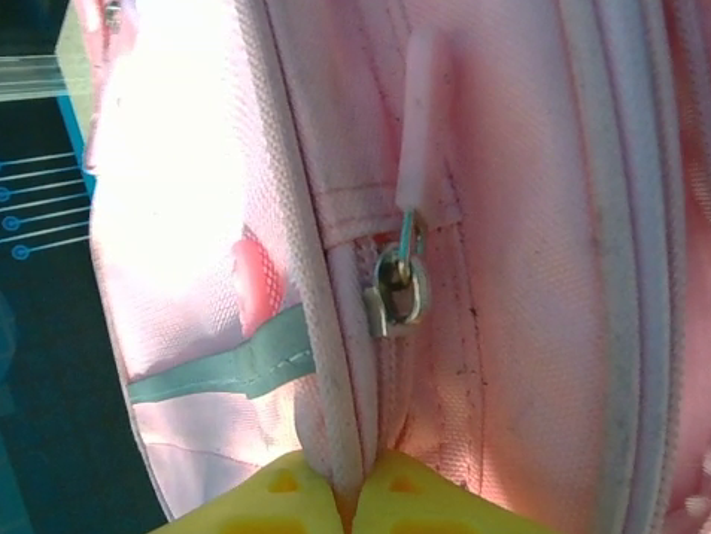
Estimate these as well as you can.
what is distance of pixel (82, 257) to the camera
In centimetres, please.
Roughly 73 centimetres.

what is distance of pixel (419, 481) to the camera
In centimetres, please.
Roughly 8 centimetres.

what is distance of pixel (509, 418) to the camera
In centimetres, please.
Roughly 10 centimetres.

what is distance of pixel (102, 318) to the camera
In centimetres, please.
Roughly 73 centimetres.

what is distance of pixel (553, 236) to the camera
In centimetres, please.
Roughly 10 centimetres.

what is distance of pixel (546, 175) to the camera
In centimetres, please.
Roughly 10 centimetres.

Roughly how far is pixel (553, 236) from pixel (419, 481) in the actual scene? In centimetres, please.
Roughly 5 centimetres.

